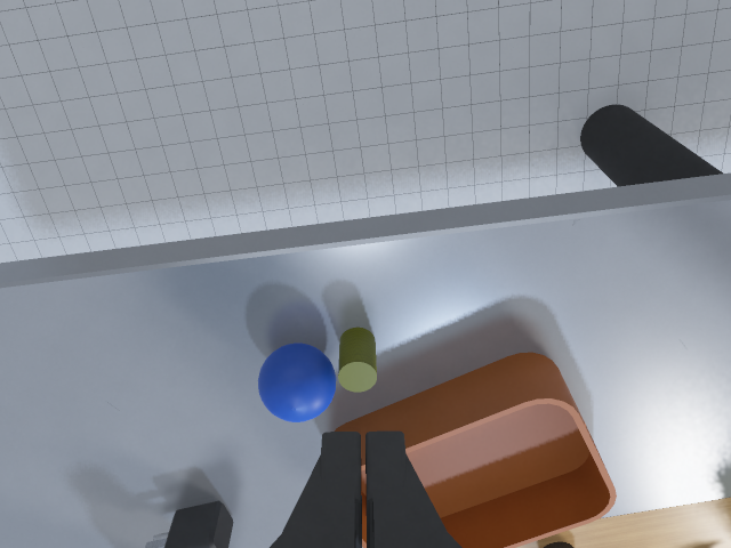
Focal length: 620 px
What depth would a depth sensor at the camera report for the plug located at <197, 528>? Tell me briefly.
About 40 cm.
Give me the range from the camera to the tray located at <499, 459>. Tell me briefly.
The camera is 40 cm from the tray located at <499, 459>.
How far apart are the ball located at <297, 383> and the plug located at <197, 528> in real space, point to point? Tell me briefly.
The distance is about 15 cm.
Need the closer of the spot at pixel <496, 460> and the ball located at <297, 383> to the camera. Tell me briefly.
The ball located at <297, 383> sits closer.
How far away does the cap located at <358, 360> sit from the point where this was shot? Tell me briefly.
Estimated at 32 cm.
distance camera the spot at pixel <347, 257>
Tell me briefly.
The spot at pixel <347, 257> sits about 32 cm away.
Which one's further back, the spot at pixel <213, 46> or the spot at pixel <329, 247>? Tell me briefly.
The spot at pixel <213, 46>, by depth.
